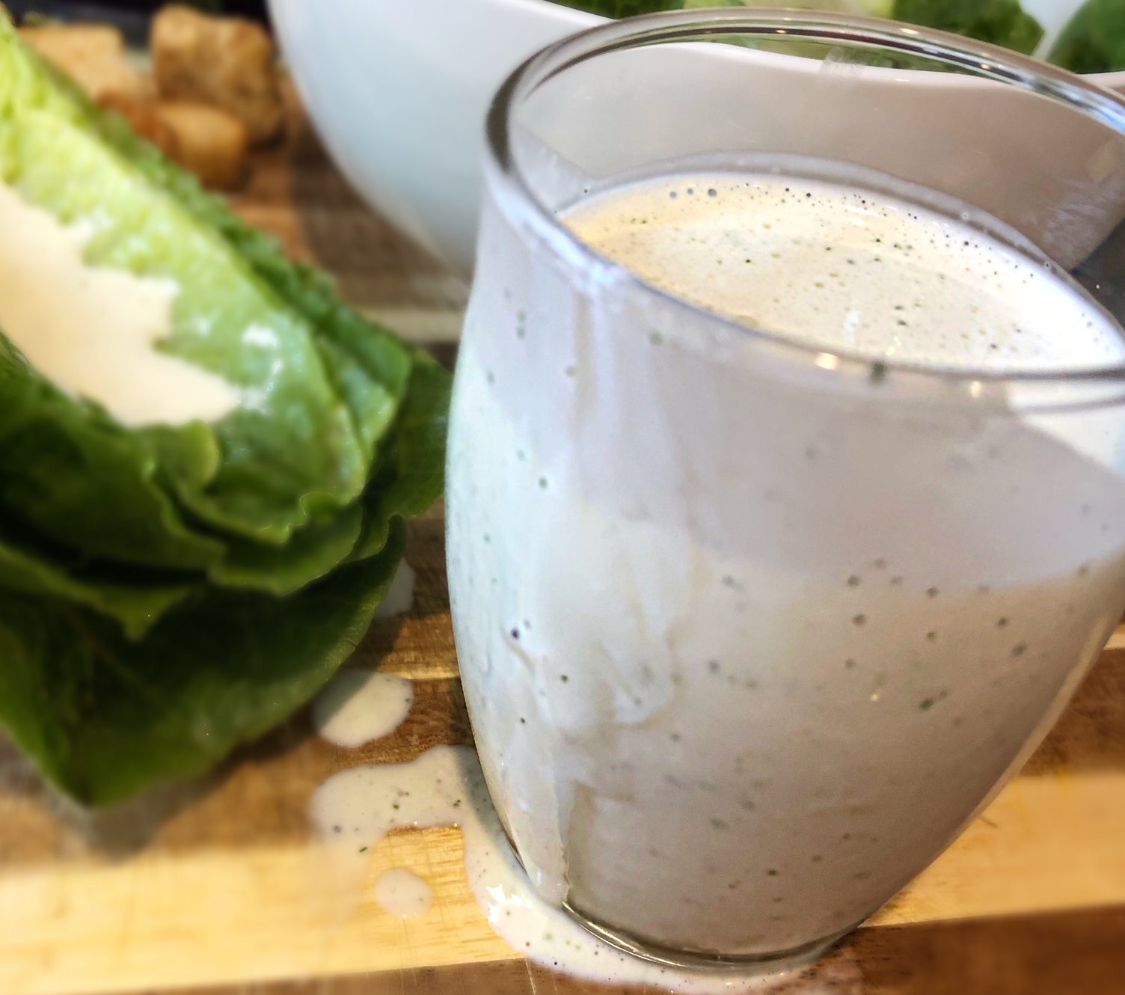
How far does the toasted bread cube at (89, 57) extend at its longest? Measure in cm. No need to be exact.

2 cm

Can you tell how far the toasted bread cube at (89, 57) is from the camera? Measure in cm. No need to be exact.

25 cm

